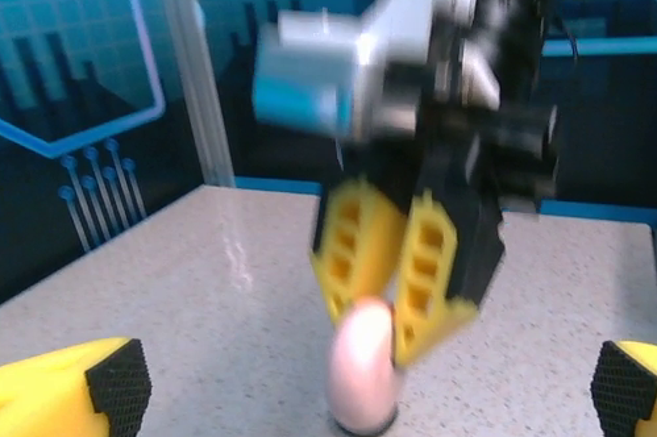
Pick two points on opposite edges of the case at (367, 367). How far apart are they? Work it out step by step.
True span ~ 2.6 cm
Opposite edges: (328, 367), (395, 367)
Span in the image = 395 - 328 = 67 px
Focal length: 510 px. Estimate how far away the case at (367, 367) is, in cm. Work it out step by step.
Distance from the camera = focal length * true span / span in the image = 510 * 2.6 / 67 = 19.8 cm
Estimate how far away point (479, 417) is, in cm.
38.7
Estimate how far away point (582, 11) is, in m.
0.63
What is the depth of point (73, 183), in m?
0.72
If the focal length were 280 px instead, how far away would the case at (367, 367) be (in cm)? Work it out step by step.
Distance from the camera = focal length * true span / span in the image = 280 * 2.6 / 67 = 10.9 cm
